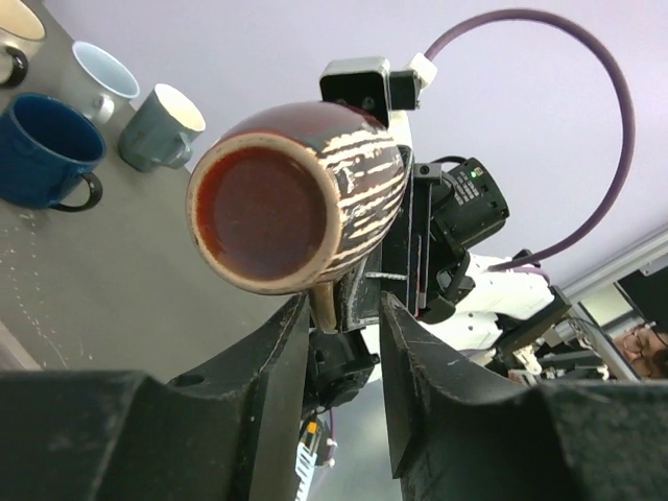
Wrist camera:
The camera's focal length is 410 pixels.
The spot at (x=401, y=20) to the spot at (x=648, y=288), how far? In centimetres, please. Just about 71.6 cm.
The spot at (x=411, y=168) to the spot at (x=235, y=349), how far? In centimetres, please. Just about 18.1 cm.
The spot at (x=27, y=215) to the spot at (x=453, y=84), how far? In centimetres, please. Just about 61.7 cm.
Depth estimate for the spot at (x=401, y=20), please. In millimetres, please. 640 mm or so.
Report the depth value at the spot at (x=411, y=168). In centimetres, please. About 24.5 cm from the camera.
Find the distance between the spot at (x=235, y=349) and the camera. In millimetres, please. Roughly 94 mm from the viewpoint.
